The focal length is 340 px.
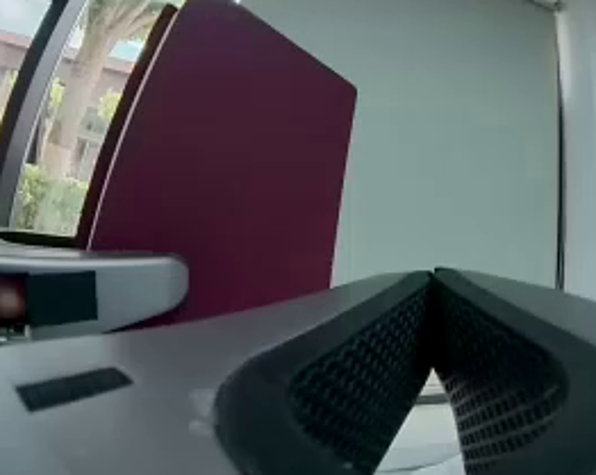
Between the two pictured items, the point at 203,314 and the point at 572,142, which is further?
the point at 572,142

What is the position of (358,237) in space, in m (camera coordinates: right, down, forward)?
(0.238, 0.005, 1.440)

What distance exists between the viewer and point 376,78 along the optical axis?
4.549 feet

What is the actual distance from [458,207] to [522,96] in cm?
70.7

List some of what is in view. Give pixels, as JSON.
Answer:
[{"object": "maroon cover", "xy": [217, 164]}]

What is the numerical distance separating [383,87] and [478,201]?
2.263 ft

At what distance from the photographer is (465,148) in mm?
1412

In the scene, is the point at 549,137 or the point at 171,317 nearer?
the point at 171,317

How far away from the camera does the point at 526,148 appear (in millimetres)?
1413

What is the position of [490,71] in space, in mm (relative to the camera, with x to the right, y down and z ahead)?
(925, -790, 1378)

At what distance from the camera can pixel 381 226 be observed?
143.7cm

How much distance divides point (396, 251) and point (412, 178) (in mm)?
317

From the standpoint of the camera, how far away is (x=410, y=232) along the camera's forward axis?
1.442 m

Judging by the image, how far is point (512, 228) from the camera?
1.445 metres

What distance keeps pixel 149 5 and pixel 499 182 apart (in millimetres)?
1978

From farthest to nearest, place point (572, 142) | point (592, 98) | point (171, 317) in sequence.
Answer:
1. point (572, 142)
2. point (592, 98)
3. point (171, 317)

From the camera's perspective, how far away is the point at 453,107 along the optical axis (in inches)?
54.91

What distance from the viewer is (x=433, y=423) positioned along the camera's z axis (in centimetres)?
142.3
